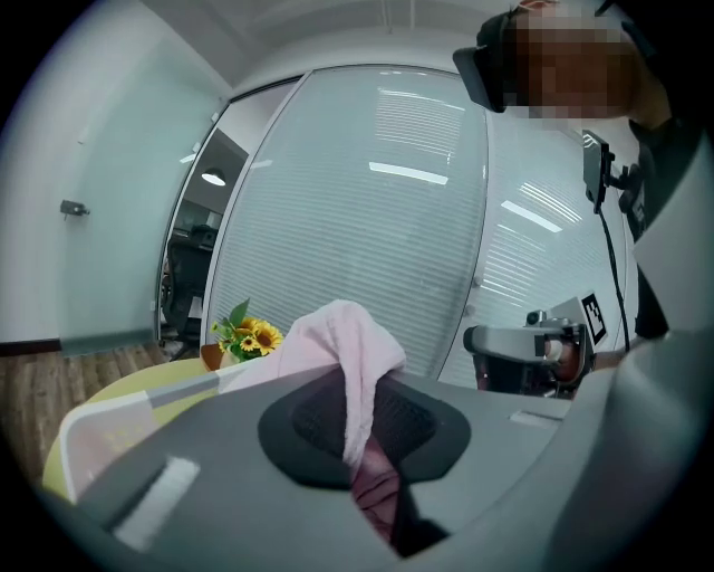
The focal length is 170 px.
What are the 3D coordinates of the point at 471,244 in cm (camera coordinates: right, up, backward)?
(42.4, 14.5, -54.4)

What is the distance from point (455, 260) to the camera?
1.819 ft

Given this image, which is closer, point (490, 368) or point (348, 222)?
point (490, 368)

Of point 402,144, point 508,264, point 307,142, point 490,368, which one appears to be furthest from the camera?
point 307,142

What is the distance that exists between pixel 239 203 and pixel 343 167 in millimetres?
565

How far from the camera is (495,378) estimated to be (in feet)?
0.465

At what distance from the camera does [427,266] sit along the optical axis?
1.875ft

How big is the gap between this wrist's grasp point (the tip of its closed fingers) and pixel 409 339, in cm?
52.4

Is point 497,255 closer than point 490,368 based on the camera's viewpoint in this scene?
No

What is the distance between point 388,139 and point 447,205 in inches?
15.68

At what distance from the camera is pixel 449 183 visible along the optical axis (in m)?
0.559

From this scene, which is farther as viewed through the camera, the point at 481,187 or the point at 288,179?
the point at 288,179

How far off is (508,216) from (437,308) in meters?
0.485

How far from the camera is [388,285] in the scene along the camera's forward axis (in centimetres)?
59.4

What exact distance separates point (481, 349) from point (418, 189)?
62.7 centimetres

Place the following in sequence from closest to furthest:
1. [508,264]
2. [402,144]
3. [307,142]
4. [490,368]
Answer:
[490,368] < [508,264] < [402,144] < [307,142]

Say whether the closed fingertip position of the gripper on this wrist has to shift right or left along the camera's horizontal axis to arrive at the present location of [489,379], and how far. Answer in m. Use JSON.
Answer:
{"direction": "right", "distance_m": 0.142}

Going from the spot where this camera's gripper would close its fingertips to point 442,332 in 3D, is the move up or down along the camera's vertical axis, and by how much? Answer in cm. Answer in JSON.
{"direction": "down", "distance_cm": 12.4}

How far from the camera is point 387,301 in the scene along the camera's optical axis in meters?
0.594

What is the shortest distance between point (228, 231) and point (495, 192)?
4.120 feet

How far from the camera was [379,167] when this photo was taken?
1.995 ft

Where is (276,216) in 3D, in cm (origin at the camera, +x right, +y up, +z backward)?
(-36.0, 30.1, -68.4)

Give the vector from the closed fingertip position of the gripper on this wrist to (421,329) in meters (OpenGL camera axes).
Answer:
(0.224, -0.111, -0.461)

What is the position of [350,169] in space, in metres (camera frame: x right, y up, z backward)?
(-0.024, 0.480, -0.629)

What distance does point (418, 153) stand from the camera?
0.580 meters

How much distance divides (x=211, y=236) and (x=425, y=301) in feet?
4.445

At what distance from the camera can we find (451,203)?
55.8 centimetres
